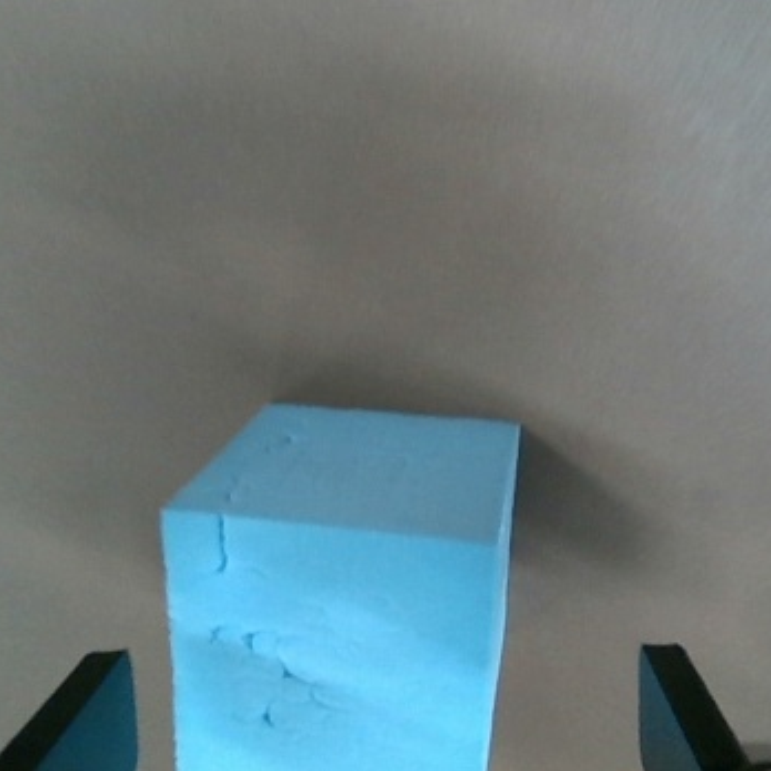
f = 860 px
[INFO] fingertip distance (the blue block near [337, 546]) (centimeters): 3
